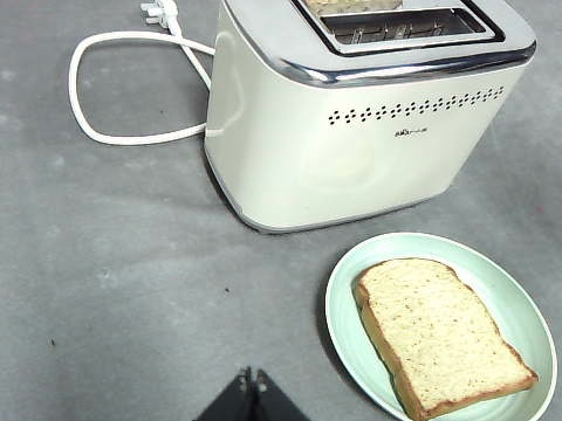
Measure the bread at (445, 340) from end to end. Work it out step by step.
Physical size ≈ 13.7 cm
Endpoints: (406, 259), (475, 401)
Size in pixels = √((475 - 406)² + (401 - 259)²) = 158 px
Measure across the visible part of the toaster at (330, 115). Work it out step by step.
Physical size ≈ 25.3 cm
Endpoints: (207, 115), (494, 115)
Size in pixels = 494 - 207 = 287 px
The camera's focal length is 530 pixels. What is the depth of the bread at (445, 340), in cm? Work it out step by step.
Depth = focal length × physical size / size in pixels = 530 × 13.7 / 158 = 46.0 cm
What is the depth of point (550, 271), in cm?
54.0
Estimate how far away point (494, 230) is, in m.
0.560
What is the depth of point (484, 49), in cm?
40.1
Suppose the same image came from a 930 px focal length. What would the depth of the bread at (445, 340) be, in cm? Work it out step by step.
Depth = focal length × physical size / size in pixels = 930 × 13.7 / 158 = 80.6 cm
